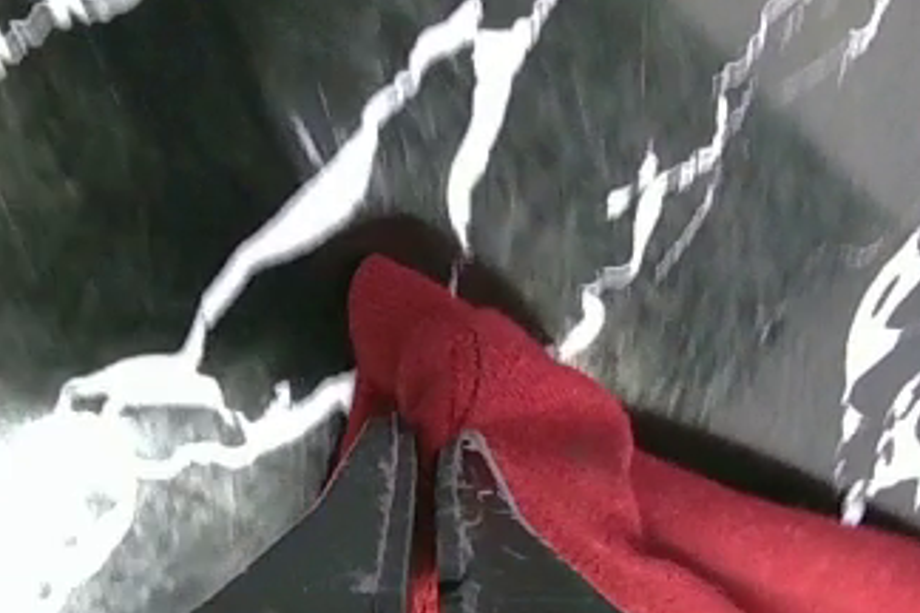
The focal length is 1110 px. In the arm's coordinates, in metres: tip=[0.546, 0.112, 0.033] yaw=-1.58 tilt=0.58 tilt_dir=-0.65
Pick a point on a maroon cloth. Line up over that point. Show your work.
Maroon cloth: at (734, 574)
Where the gripper would land: (398, 407)
Offset right in the picture ≈ 0.063 m
Offset up in the picture ≈ -0.045 m
Picture right, in the arm's axes = (cos(yaw), sin(yaw)) = (cos(-1.58), sin(-1.58)) = (-0.009, -1.000)
Picture up, in the arm's axes = (-sin(yaw), cos(yaw)) = (1.000, -0.009)
Move = offset right × picture right + offset up × picture up = 0.063 × (-0.009, -1.000) + (-0.045) × (1.000, -0.009) = (-0.046, -0.063) m
Target = tip + move = (0.546, 0.112) + (-0.046, -0.063) = (0.500, 0.049) m
Distance to move = √((-0.046)² + (-0.063)²) = 0.078 m
Lined up to begin with (within 0.02 m)? 0.078 ≥ 0.02, so no
